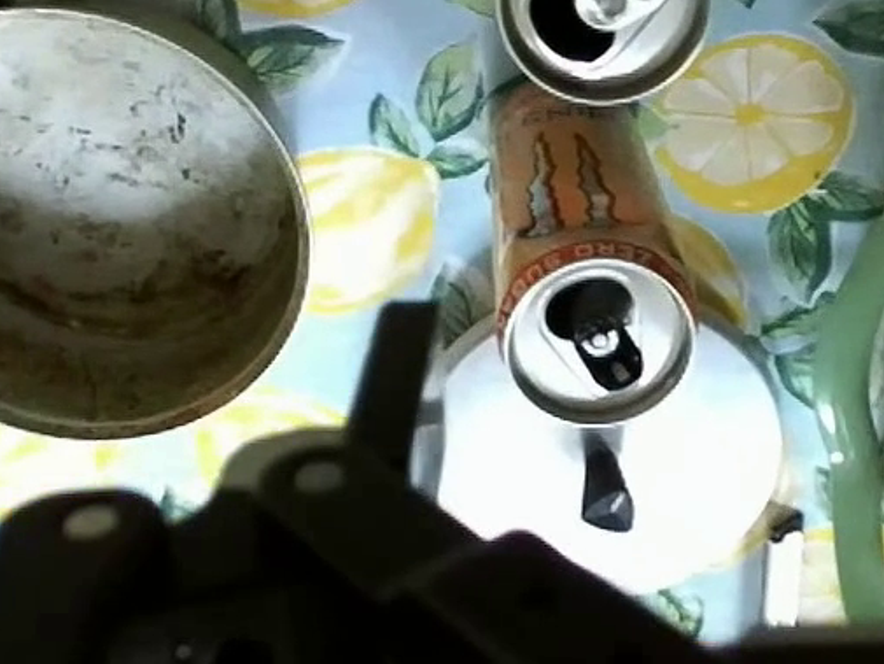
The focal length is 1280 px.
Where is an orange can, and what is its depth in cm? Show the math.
Pixel: (594, 286)
Endpoints: (494, 256), (678, 252)
Apparent span = sqrt((678 - 494)^2 + (256 - 252)^2) = 184 px
True span: about 5.3 cm
Distance = focal length * true span / apparent span = 1280 * 5.3 / 184 = 36.9 cm
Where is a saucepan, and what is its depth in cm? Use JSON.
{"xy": [65, 216], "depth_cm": 49.4}
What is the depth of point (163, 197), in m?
0.493
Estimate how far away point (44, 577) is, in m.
0.099
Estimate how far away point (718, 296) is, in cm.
52.9
